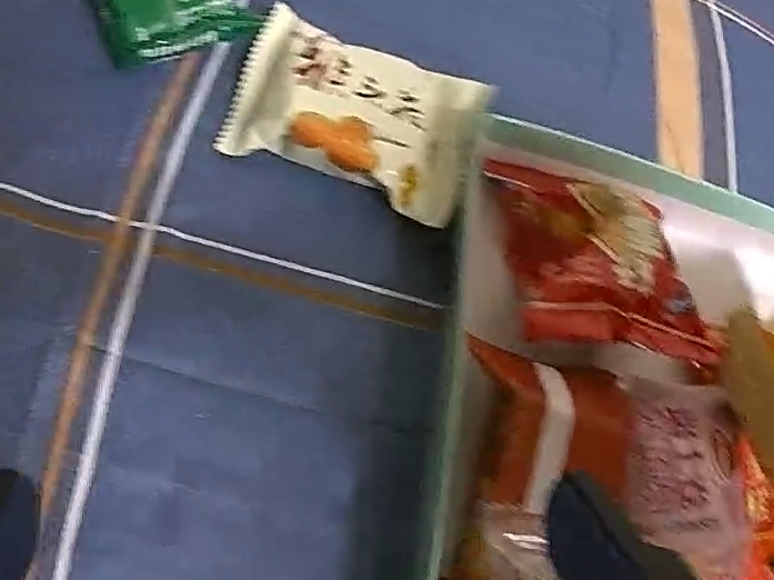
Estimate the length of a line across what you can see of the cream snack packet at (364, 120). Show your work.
Physical size ≈ 8.6 cm
Endpoints: (242, 74), (468, 160)
Apparent size = √((468 − 242)² + (160 − 74)²) = 242 px
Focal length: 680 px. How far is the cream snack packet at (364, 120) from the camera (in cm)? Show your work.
Distance = focal length × physical size / apparent size = 680 × 8.6 / 242 = 24.2 cm
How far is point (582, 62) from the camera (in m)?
0.273
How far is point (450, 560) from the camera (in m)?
0.180
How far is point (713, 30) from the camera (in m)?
0.302
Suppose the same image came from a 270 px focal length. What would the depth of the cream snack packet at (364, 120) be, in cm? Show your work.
Distance = focal length × physical size / apparent size = 270 × 8.6 / 242 = 9.6 cm
